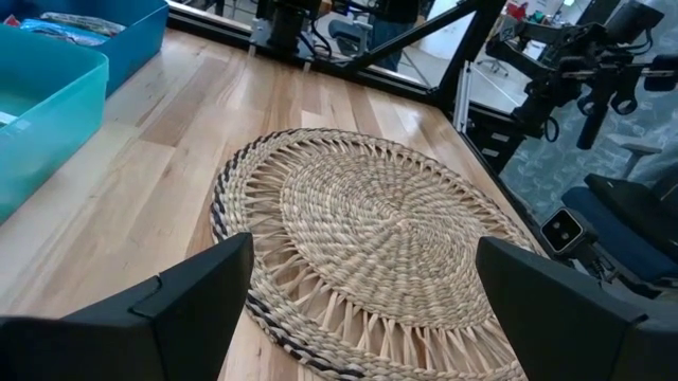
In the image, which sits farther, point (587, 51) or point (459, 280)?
point (587, 51)

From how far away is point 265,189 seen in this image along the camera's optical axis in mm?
335

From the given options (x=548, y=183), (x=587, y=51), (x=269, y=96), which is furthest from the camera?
(x=548, y=183)

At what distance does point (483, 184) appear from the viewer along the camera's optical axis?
1.732ft

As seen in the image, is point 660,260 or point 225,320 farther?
point 660,260

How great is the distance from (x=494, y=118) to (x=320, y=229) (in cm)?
66.6

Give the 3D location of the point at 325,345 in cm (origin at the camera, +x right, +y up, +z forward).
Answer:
(-1.1, -10.2, 22.8)

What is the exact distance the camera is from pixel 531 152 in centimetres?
260.2

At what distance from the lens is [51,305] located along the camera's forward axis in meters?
0.199

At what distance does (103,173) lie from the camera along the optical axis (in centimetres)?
29.5

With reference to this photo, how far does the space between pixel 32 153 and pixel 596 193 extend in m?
1.860

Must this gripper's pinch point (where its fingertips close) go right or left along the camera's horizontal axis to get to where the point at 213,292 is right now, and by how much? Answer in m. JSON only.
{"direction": "left", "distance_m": 0.040}

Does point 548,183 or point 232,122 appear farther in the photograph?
point 548,183

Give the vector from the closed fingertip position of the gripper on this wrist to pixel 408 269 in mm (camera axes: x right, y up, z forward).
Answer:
(50, -51, 203)

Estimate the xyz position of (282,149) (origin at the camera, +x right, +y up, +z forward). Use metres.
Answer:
(-0.071, 0.051, 0.408)

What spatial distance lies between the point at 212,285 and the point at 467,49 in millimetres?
772

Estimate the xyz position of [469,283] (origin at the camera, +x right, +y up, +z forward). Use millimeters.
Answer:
(121, -85, 323)

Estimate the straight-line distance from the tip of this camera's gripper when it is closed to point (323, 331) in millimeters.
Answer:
148

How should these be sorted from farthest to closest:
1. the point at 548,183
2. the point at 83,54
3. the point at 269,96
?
the point at 548,183
the point at 269,96
the point at 83,54

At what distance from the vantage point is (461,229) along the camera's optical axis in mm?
397

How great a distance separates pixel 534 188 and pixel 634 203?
3.376 ft

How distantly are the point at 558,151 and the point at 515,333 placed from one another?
9.008 feet

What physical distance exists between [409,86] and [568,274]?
747mm

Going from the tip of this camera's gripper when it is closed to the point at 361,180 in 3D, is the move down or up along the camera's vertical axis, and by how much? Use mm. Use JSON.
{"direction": "up", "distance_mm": 34}

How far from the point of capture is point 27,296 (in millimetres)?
199

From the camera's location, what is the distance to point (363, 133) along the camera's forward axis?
49.9cm

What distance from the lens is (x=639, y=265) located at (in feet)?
4.096
